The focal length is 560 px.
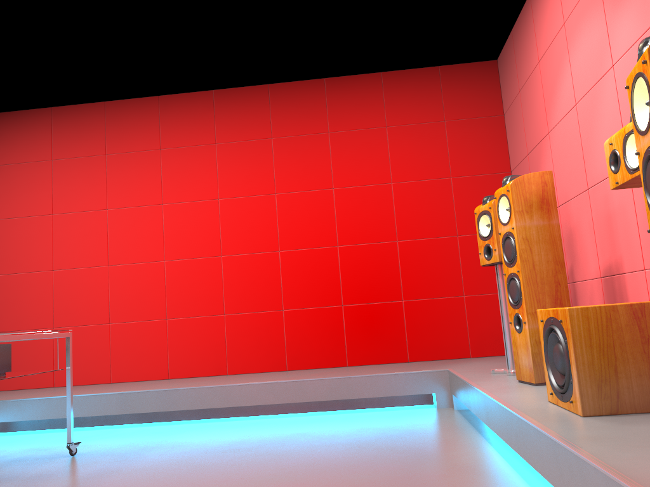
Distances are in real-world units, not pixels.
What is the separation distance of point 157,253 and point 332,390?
204 centimetres

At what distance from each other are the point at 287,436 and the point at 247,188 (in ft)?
7.71

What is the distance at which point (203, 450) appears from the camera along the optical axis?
9.80ft

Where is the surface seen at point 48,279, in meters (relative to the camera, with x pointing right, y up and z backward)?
(-2.41, -0.31, -4.91)

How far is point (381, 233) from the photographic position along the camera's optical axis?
473 cm

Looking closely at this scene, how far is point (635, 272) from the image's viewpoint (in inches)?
106

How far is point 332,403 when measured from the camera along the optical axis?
13.1 ft

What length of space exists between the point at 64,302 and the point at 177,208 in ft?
4.17

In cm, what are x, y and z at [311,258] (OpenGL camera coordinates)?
(-12, -13, -475)

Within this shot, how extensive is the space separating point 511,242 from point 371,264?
197 cm

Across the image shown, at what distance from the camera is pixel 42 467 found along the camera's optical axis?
287 centimetres

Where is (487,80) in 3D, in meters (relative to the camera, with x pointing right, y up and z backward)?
(1.40, 1.40, -4.83)

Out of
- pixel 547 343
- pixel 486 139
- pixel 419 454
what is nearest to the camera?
pixel 547 343

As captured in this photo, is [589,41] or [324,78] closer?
[589,41]

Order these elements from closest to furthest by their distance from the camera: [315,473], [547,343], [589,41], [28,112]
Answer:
[547,343], [315,473], [589,41], [28,112]

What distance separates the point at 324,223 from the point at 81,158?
7.42ft

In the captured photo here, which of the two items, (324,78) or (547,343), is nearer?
(547,343)

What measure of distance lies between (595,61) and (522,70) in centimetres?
129

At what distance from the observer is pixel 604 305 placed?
74.6 inches

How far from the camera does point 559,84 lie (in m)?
3.46

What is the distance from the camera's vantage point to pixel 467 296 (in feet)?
15.1

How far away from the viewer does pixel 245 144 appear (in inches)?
194

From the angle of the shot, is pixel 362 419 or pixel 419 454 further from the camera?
pixel 362 419
